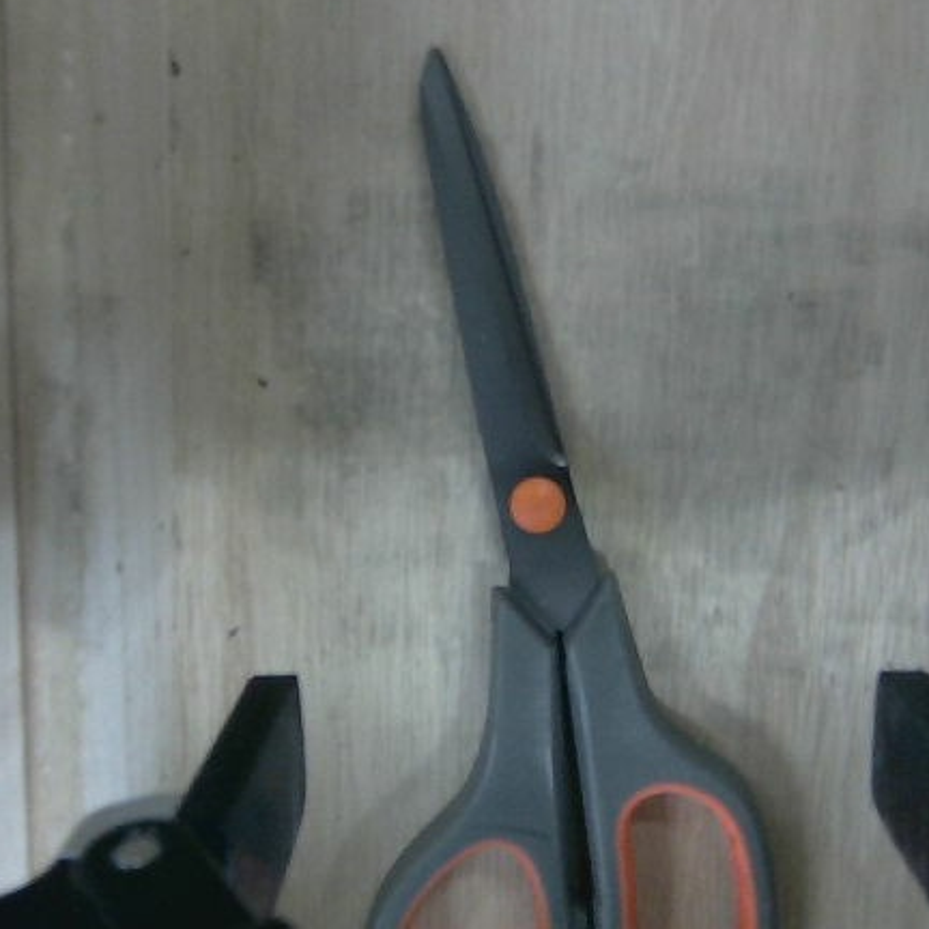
So is the handle at (639, 758) left of the fingers, or right of them?
Options: left | right
=> right
Give the straight-line distance between the scissors and the tool tip.
=> 14 millimeters
